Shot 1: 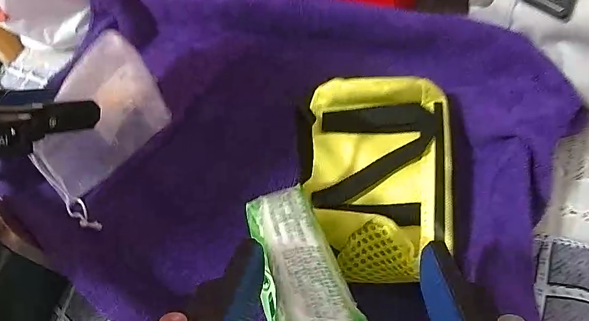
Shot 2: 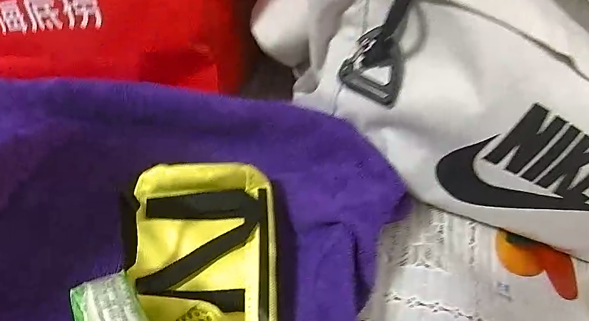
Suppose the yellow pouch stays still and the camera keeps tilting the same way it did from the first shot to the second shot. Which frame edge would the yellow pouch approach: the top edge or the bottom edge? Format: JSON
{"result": "the bottom edge"}
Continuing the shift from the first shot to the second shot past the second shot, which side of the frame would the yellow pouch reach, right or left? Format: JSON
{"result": "left"}
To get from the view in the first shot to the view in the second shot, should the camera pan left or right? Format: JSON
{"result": "right"}
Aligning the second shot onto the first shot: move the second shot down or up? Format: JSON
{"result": "up"}
